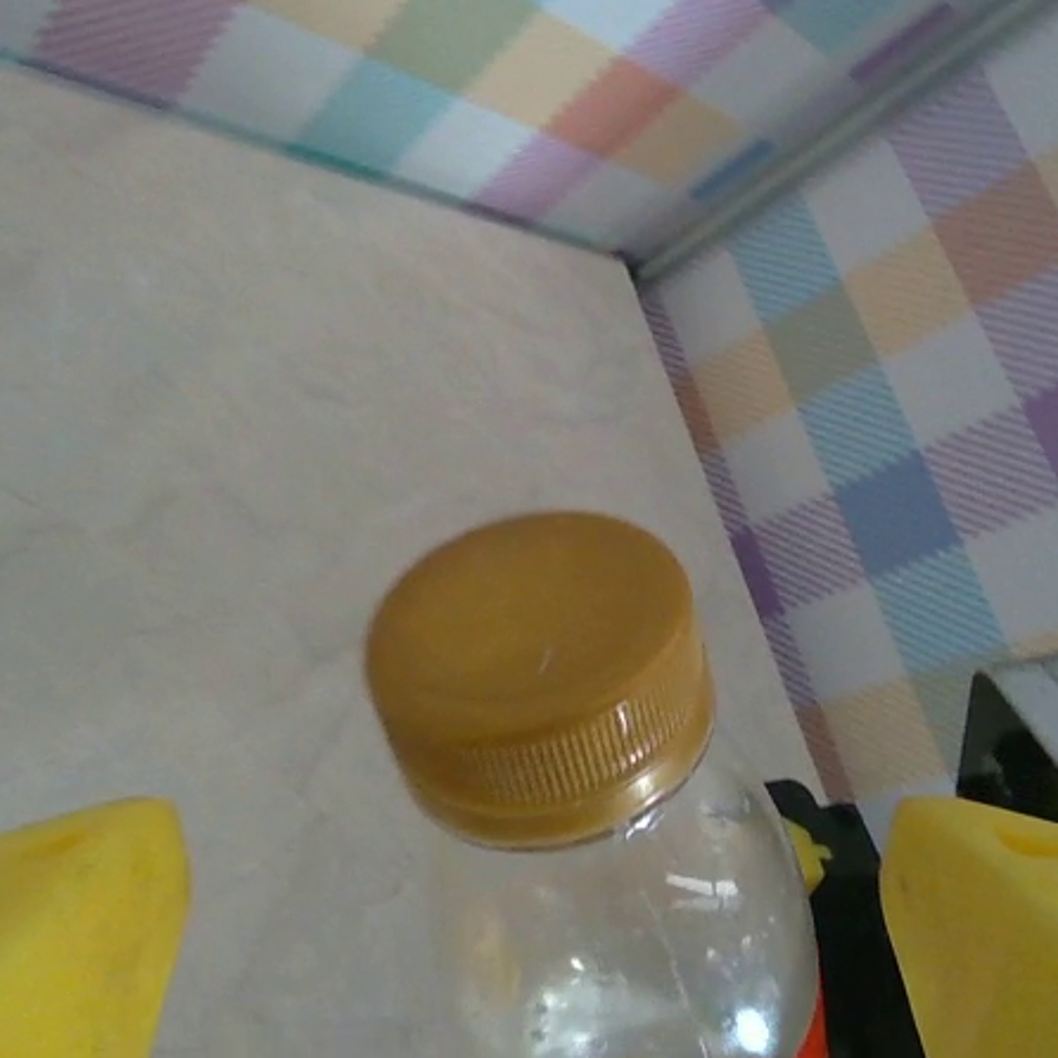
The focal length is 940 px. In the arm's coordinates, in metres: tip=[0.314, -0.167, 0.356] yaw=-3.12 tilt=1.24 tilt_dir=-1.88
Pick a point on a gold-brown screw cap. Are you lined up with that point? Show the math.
Gold-brown screw cap: pixel (537, 679)
Going straight down, the gripper lands at: (500, 857)
Gap right in the image ≈ -0.004 m
Gap up in the image ≈ 0.016 m
Image right, in the arm's axes = (cos(yaw), sin(yaw)) = (cos(-3.12), sin(-3.12)) = (-1.000, -0.022)
Image up, in the arm's axes = (-sin(yaw), cos(yaw)) = (0.022, -1.000)
Move = gap right · image right + gap up · image up = -0.004 · (-1.000, -0.022) + 0.016 · (0.022, -1.000) = (0.004, -0.016) m
Target = tip + move = (0.314, -0.167) + (0.004, -0.016) = (0.318, -0.183) m
Distance to move = √(0.004² + (-0.016)²) = 0.016 m
Lined up (within 0.02 m)? 0.016 < 0.02, so yes
